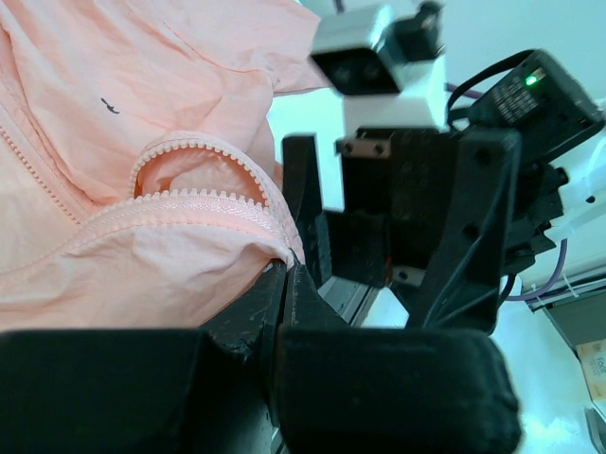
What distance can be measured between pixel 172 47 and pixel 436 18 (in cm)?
25.7

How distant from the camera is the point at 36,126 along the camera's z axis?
0.225 metres

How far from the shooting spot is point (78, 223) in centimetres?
21.9

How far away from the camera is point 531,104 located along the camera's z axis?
221 millimetres

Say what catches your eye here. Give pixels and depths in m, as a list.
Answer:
- pink zipper teeth [189,203]: 0.129 m

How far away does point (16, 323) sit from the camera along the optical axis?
0.139m

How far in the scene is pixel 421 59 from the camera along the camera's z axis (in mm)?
193

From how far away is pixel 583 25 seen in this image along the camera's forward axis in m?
0.519

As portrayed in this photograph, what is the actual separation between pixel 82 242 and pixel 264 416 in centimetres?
9.5

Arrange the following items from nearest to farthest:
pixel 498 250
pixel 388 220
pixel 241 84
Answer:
pixel 498 250, pixel 388 220, pixel 241 84

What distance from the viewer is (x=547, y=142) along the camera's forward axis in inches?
8.98

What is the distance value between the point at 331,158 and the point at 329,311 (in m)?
0.390

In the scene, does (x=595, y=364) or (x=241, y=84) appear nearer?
(x=241, y=84)

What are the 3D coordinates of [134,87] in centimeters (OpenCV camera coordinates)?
(-13.4, -11.5, 29.6)

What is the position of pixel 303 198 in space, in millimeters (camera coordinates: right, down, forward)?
(0, -19, 218)

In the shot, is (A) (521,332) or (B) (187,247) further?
(A) (521,332)

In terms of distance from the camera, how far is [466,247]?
163 mm

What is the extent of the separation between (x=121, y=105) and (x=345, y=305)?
0.255 metres
